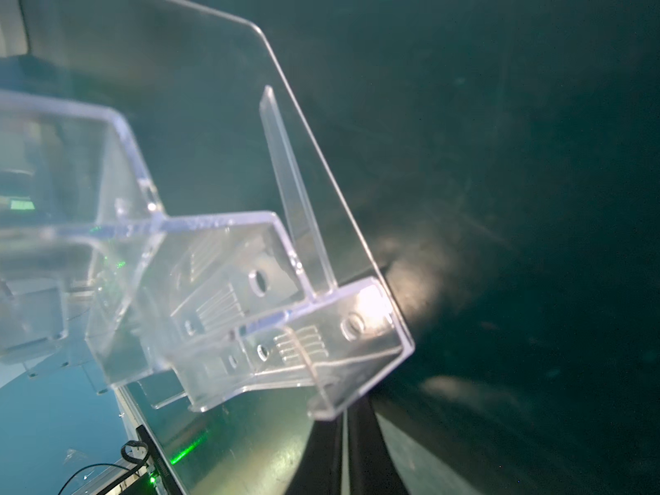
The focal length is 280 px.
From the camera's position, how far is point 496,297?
6.0 cm

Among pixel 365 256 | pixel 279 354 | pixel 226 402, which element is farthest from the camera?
pixel 226 402

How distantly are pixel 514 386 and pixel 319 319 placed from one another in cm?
5.4

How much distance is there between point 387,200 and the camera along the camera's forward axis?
0.230 ft

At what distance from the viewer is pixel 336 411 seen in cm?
8.2

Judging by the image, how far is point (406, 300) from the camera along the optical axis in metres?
0.075

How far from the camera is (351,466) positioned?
0.225ft

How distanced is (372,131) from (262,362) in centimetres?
9.9

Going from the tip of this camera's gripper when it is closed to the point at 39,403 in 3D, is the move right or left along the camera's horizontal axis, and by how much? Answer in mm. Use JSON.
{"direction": "left", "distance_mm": 553}

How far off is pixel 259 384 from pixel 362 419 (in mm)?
67

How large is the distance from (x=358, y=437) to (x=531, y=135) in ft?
0.249

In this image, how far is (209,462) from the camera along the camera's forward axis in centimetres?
25.4

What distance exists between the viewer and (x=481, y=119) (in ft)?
0.173

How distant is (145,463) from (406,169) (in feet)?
1.913

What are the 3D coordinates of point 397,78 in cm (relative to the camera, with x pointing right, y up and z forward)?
(1.5, 3.5, 6.0)

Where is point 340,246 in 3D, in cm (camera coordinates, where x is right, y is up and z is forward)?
(0.3, 0.0, 8.4)

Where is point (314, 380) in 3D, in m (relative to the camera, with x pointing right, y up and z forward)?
(-0.005, -0.043, 0.098)

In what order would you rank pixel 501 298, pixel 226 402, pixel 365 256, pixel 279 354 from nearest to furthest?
1. pixel 501 298
2. pixel 365 256
3. pixel 279 354
4. pixel 226 402

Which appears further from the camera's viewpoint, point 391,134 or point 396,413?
point 396,413

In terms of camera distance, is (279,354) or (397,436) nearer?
(397,436)

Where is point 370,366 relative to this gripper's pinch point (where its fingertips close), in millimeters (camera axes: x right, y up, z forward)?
(9, 15, -13)

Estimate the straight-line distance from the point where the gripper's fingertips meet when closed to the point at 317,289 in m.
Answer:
0.036

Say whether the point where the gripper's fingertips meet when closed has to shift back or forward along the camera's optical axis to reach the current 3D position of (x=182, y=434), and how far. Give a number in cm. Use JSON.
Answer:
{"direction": "forward", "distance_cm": 19.9}

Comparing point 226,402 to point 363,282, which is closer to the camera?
point 363,282

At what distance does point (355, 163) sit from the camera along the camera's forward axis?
2.86 inches

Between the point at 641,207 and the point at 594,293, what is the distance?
1.5cm

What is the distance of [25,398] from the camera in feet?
1.752
